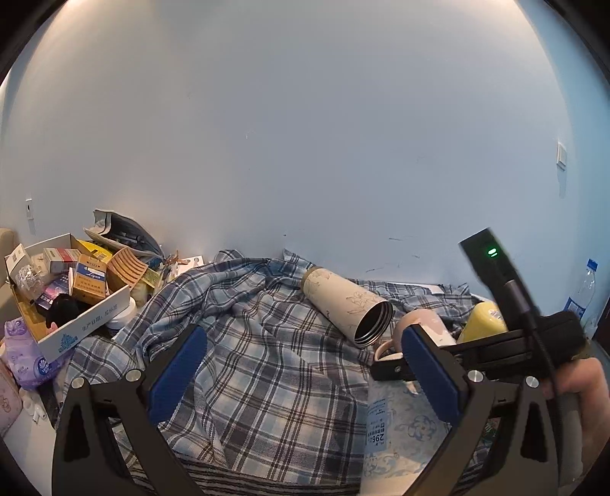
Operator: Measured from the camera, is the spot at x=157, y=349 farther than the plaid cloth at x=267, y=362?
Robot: No
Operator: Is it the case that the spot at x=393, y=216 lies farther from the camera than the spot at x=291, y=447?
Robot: Yes
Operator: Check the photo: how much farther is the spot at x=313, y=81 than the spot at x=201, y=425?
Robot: Around 20.4 centimetres
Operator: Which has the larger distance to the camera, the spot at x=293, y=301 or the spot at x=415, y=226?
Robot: The spot at x=415, y=226
